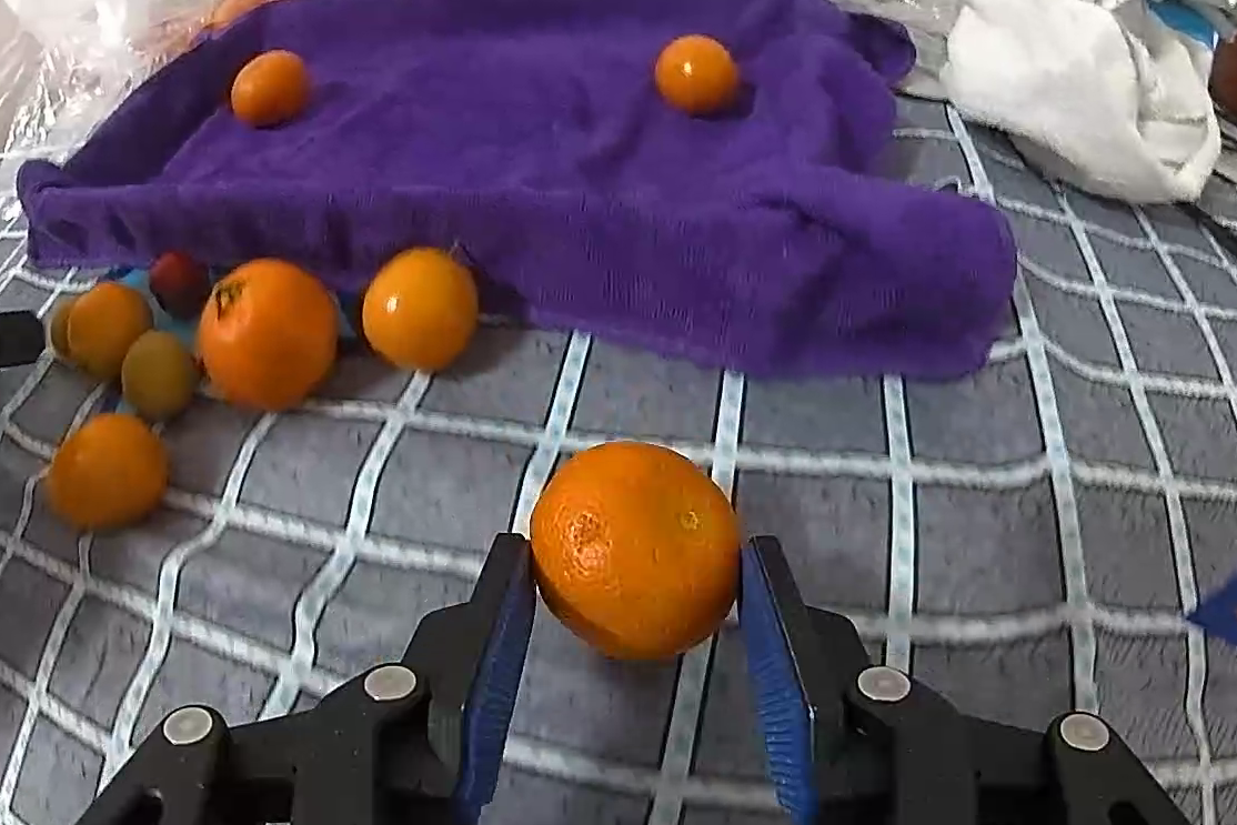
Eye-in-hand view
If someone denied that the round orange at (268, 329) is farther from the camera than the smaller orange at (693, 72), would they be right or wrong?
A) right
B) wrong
A) right
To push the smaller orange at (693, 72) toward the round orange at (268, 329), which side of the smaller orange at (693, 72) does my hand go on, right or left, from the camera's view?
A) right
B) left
A) right
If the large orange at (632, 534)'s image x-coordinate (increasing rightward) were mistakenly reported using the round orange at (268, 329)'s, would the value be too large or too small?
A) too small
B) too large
A) too small
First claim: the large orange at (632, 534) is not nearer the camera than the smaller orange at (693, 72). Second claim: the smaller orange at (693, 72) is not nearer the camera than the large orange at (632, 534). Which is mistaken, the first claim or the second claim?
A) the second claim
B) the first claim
B) the first claim
